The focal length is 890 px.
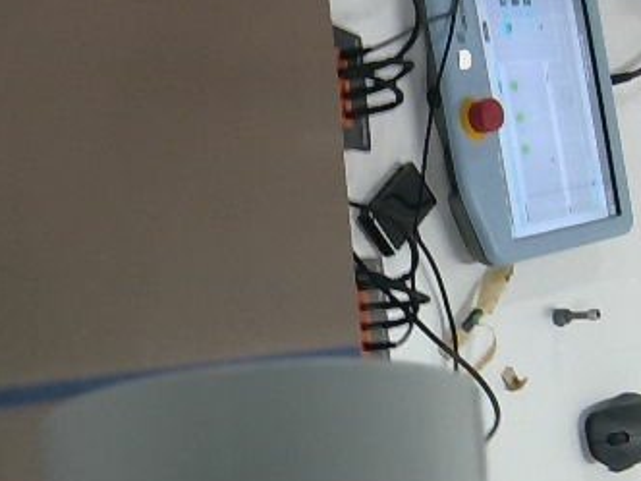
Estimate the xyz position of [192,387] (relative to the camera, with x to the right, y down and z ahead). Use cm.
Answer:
(-1.5, 1.7, 10.5)

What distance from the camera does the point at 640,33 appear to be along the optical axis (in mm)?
993

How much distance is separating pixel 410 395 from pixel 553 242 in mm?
727

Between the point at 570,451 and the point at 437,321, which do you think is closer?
the point at 437,321

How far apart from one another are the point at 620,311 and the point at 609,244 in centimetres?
6.9

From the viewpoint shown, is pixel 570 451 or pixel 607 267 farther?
pixel 607 267

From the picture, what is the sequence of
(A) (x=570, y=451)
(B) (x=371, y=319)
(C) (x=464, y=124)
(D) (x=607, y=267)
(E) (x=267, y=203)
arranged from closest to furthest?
(E) (x=267, y=203) < (B) (x=371, y=319) < (C) (x=464, y=124) < (A) (x=570, y=451) < (D) (x=607, y=267)

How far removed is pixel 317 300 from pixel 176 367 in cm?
10.7

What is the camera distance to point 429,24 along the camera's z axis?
2.471 feet

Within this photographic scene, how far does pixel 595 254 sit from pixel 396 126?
288 mm

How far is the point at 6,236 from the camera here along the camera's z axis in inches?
16.39

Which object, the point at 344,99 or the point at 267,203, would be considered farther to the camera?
the point at 344,99

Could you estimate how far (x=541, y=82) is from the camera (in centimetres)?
83.1

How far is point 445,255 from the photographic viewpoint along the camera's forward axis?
0.768m

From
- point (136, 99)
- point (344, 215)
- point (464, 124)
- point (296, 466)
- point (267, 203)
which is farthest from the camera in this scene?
point (464, 124)

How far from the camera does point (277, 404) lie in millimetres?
104

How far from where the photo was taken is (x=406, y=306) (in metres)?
0.643

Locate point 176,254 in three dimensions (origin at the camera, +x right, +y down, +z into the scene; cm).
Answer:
(-7.7, 0.7, 47.8)

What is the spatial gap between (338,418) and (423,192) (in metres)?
0.636

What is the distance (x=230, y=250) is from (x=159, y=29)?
0.410ft

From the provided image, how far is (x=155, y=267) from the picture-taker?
1.535ft

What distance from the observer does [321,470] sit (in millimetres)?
103

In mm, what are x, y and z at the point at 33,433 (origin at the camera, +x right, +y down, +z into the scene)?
(-138, 93, 414)
